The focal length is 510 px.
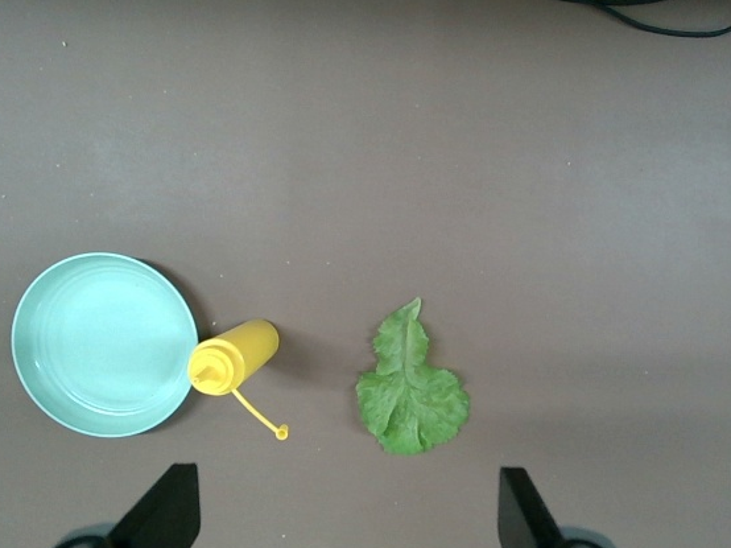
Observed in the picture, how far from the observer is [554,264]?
1.773ft

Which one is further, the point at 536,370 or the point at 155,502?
the point at 536,370

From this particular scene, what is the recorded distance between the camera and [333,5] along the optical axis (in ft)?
1.763

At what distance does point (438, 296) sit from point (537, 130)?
8.01 inches

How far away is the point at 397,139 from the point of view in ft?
1.777

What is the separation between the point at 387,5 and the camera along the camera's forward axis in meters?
0.534

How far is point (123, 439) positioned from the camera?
57.8 cm

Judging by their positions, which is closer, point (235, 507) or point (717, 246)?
point (717, 246)

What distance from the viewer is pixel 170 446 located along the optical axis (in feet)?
1.887

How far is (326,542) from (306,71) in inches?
20.41

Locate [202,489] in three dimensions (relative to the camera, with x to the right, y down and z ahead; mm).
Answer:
(-185, 245, 576)

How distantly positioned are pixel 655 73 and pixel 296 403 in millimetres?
520

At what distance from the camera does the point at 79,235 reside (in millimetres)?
566

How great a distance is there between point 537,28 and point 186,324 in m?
0.482

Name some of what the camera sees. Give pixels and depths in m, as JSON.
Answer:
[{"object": "lettuce", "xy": [411, 394], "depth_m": 0.546}]

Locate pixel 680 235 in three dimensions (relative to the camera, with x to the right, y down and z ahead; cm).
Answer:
(33.7, -4.1, 53.2)

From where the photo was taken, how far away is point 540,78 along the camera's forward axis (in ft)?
1.740

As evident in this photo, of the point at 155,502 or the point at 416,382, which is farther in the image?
the point at 416,382
